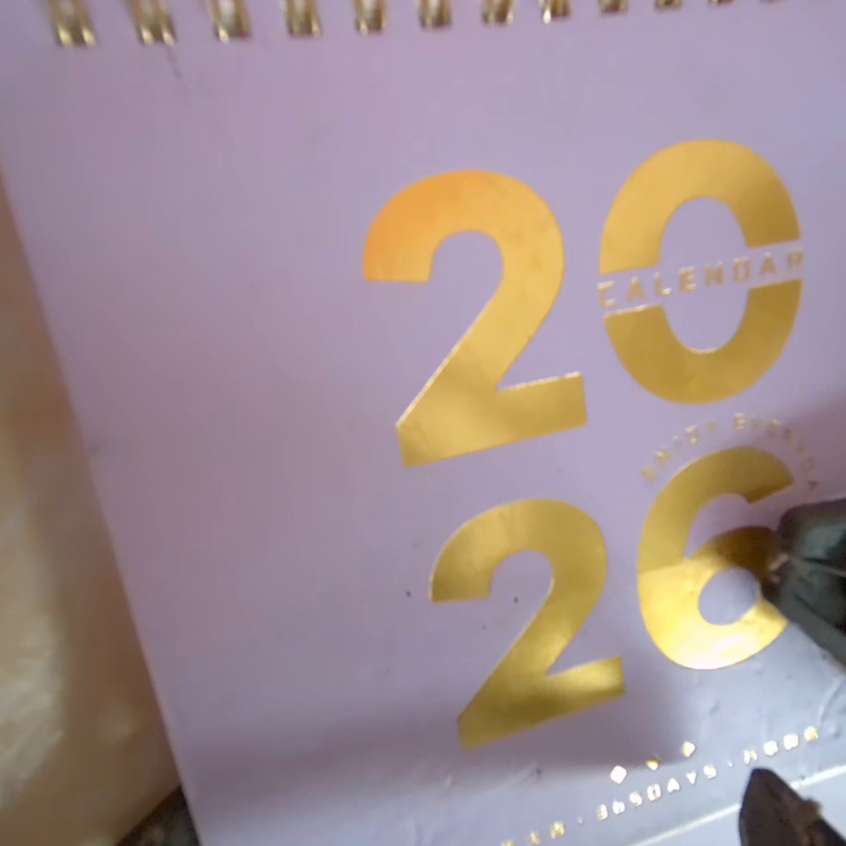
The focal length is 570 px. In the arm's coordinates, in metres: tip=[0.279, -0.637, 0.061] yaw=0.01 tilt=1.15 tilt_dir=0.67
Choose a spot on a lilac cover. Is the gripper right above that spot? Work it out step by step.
Lilac cover: at (204, 169)
Where the gripper would land: (471, 799)
Error right in the image ~ -0.049 m
Error up in the image ~ 0.079 m
Image right, in the arm's axes = (cos(yaw), sin(yaw)) = (cos(0.01), sin(0.01)) = (1.000, 0.010)
Image up, in the arm's axes = (-sin(yaw), cos(yaw)) = (-0.010, 1.000)
Move = error right * image right + error up * image up = -0.049 * (1.000, 0.010) + 0.079 * (-0.010, 1.000) = (-0.050, 0.079) m
Target = tip + move = (0.279, -0.637) + (-0.050, 0.079) = (0.229, -0.558) m
Distance to move = sqrt((-0.050)**2 + 0.079**2) = 0.093 m
Lined up (within 0.02 m)? 0.093 >= 0.02, so no
